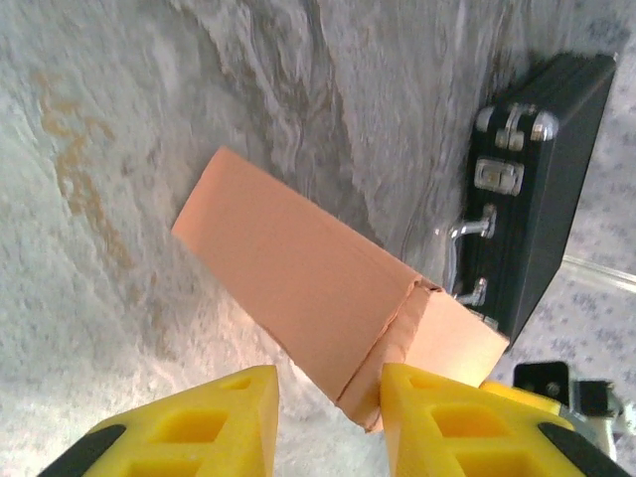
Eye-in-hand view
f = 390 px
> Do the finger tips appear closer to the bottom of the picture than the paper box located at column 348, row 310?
yes
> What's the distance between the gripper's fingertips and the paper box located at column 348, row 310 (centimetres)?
2.0 centimetres
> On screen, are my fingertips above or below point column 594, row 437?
above
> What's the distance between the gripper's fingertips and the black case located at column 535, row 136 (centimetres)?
29.2 centimetres
